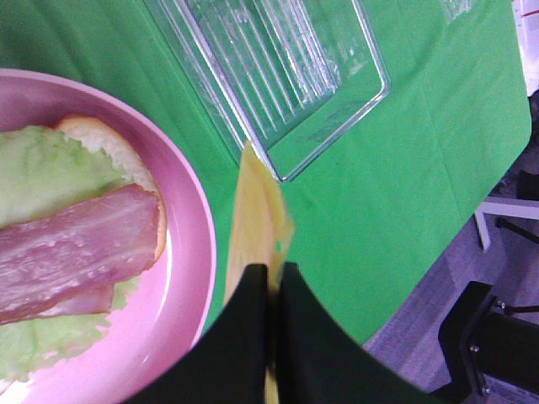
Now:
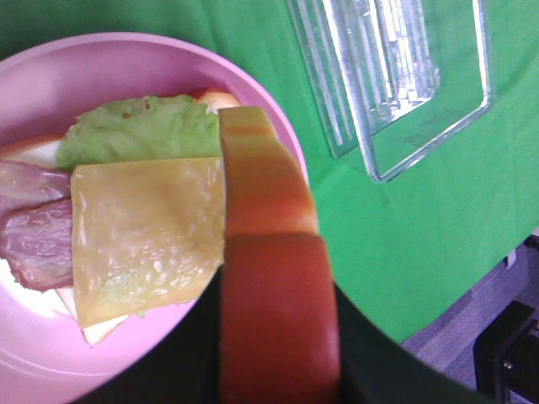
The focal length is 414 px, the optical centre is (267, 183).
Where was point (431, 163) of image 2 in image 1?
[351, 158]
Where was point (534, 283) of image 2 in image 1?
[513, 261]
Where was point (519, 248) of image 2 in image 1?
[491, 231]
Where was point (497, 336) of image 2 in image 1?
[459, 321]
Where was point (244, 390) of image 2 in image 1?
moved
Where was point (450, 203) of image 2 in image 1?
[381, 195]
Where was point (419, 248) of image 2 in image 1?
[358, 246]
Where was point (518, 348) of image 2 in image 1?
[482, 330]
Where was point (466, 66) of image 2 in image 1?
[360, 58]
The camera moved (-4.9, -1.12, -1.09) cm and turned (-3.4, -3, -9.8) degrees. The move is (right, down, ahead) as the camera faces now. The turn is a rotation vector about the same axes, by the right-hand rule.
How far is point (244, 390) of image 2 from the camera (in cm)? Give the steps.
Match in image 1: it moved, so can't triangulate
Depth by eye ≈ 6.5 cm
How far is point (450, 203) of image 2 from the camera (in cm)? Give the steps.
Match in image 1: (381, 195)
Lens distortion: small
Without the rotation = (381, 195) rotated by (3.4, 3, 9.8) degrees = (403, 192)
Disparity in x = 403 - 450 = -47 px
Pixels from centre = 403 - 267 = 136 px
Depth = (focal length × move right - pixels from centre × move ahead) / disparity = (414 × (-4.9) - 136 × (-1.09)) / (-47) = (-2028.6 - (-148.24)) / (-47) = -1880.36 / (-47) = 40.0 cm
